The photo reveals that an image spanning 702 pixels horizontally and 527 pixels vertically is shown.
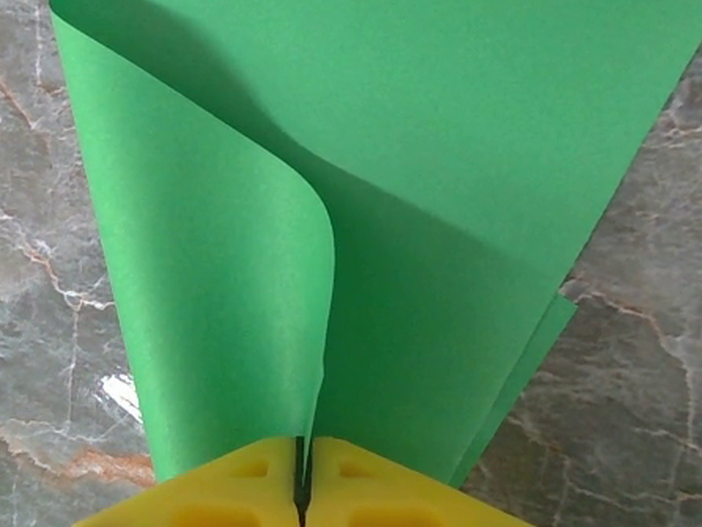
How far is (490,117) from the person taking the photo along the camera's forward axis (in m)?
0.09

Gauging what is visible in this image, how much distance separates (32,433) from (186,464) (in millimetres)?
37

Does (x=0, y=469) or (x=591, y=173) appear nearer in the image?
(x=591, y=173)

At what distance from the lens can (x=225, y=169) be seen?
0.09 m

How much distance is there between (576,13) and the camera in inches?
3.31

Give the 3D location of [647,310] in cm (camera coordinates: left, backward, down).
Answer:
(-4.0, -8.5, 0.6)

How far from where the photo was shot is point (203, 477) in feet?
0.25

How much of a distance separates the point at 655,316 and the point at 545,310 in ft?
0.05

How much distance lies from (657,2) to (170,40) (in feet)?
0.24

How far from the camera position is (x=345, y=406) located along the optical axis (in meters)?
0.09

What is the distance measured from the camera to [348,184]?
9.2 cm

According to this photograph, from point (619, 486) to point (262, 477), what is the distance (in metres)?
0.05

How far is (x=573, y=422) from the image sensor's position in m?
0.09

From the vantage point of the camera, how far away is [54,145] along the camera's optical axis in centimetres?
10.9

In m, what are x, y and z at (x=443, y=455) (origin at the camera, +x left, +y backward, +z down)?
(-0.013, -0.090, 0.027)

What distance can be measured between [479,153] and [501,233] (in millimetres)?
12

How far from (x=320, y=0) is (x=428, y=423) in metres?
0.07

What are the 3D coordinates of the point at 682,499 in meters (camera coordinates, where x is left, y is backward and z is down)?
(-0.043, -0.085, 0.031)

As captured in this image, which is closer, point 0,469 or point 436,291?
point 436,291

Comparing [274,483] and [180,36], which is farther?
[180,36]

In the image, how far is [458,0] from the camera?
0.09 metres
